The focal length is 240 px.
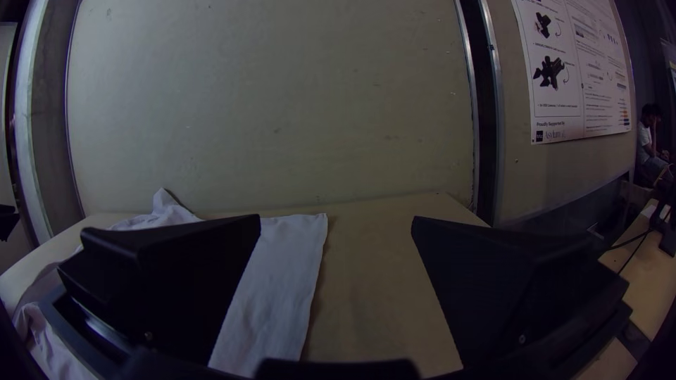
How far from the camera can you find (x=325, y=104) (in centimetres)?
54.4

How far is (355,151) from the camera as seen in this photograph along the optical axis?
56.1cm

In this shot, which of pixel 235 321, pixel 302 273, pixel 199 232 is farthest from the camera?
pixel 302 273

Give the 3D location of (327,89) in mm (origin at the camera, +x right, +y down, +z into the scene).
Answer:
(-22, -162, 538)

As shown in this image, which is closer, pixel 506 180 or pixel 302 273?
pixel 302 273

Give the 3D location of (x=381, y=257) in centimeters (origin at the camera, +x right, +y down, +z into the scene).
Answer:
(6.5, 14.1, 32.9)

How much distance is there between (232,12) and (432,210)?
0.68m

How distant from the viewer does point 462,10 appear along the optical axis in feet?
1.61

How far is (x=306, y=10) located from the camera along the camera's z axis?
504mm

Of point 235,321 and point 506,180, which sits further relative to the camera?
point 506,180

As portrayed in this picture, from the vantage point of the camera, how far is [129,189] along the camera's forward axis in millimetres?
578

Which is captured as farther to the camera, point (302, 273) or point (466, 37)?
point (466, 37)

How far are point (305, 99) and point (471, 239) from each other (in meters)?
0.52

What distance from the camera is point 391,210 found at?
0.48 meters

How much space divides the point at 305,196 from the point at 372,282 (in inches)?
13.06

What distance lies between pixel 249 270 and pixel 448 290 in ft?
1.03

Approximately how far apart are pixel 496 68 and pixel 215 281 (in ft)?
2.29

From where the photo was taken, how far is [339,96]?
1.775 feet

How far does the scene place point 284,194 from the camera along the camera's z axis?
1.891ft

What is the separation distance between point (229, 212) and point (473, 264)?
61.6cm

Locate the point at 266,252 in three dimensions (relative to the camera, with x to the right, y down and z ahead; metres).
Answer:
(-0.114, 0.150, 0.361)

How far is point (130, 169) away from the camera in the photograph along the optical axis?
566mm

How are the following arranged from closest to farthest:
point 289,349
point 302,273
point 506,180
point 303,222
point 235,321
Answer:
point 289,349 < point 235,321 < point 302,273 < point 303,222 < point 506,180
